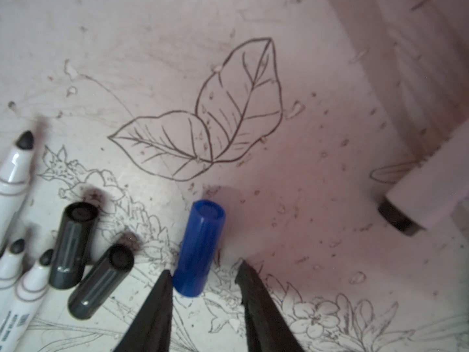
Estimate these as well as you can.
the blue cap located at (207,216) position wrt fingertips: right: 1 mm; up: 33 mm; forward: 1 mm
